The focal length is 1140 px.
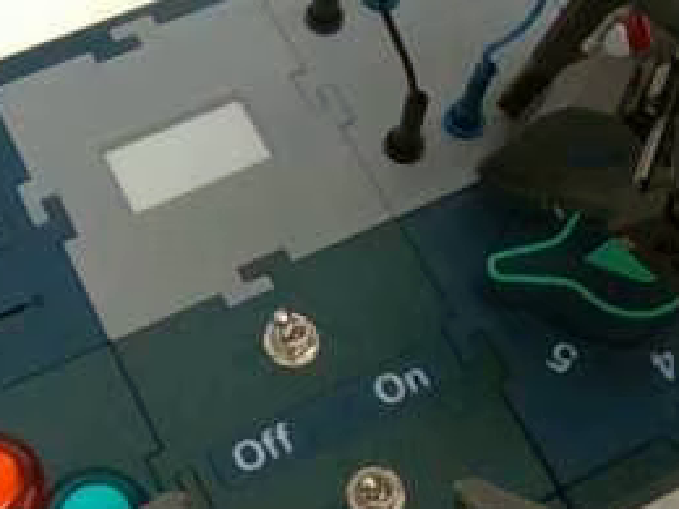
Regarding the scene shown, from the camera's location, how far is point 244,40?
0.388 m

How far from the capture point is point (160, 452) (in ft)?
1.054

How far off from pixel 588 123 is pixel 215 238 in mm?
120

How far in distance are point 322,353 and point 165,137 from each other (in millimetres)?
89

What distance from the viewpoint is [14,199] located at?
0.352 metres

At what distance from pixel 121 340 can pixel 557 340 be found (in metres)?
0.133

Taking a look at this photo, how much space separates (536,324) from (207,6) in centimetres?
15.5

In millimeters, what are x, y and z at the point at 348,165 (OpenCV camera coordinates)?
(2, -28, 371)

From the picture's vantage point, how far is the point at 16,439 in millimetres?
317

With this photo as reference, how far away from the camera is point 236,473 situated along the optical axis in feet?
1.055

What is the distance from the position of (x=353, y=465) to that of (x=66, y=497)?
0.083 metres

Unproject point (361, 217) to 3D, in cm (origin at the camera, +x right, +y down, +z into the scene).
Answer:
(0.6, -1.1, 36.3)

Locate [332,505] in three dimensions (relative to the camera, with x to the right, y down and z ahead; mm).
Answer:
(-2, 72, 321)

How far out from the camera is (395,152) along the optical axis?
373mm

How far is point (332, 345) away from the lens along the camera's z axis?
343 mm

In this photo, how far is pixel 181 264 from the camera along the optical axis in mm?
349

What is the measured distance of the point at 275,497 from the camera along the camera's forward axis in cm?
32.0

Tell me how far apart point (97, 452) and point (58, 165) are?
0.096m
